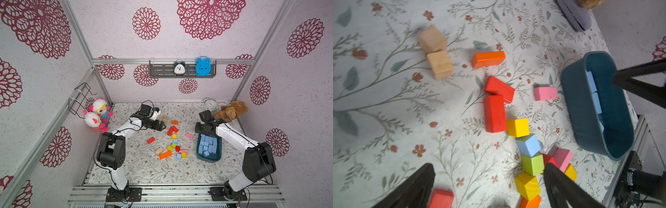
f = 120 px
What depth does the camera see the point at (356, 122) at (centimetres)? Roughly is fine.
14
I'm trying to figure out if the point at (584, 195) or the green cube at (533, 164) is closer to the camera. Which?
point at (584, 195)
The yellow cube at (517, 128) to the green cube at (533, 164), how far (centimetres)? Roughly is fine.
7
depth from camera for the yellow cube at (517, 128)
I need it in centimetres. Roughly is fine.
21
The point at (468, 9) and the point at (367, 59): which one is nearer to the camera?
point at (367, 59)
